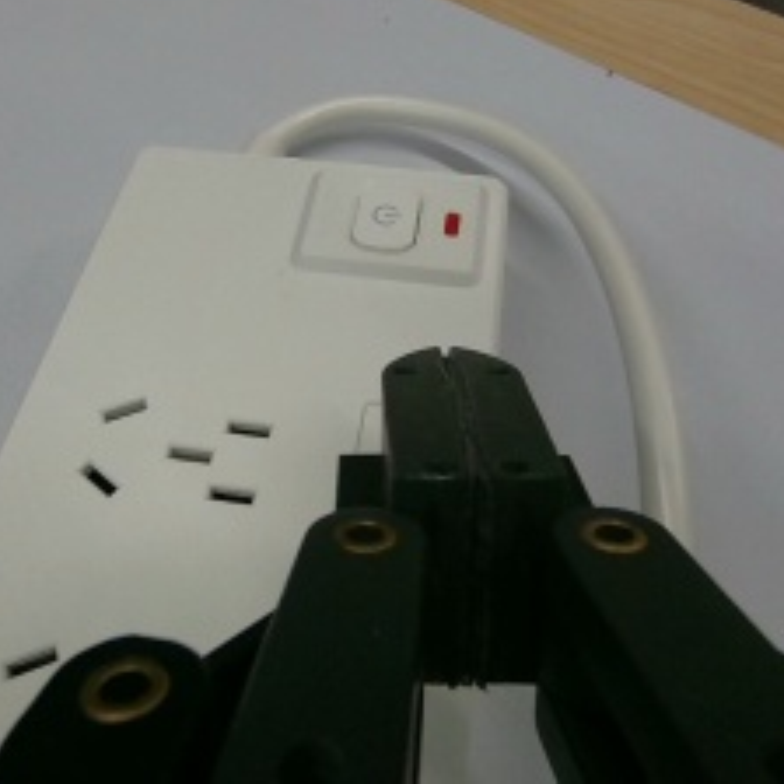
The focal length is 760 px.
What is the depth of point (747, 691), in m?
0.052
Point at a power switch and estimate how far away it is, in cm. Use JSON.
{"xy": [383, 229], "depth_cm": 15.7}
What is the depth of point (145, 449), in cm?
13.3
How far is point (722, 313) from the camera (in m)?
0.179
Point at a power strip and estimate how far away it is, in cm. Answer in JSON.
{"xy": [281, 271], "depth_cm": 15.5}
